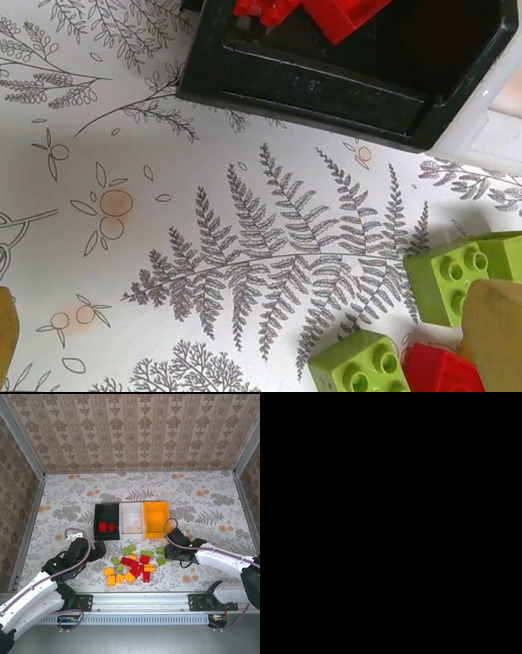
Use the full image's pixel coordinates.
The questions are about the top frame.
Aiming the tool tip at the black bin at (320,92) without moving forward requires 3 centimetres to the right and 1 centimetre up.
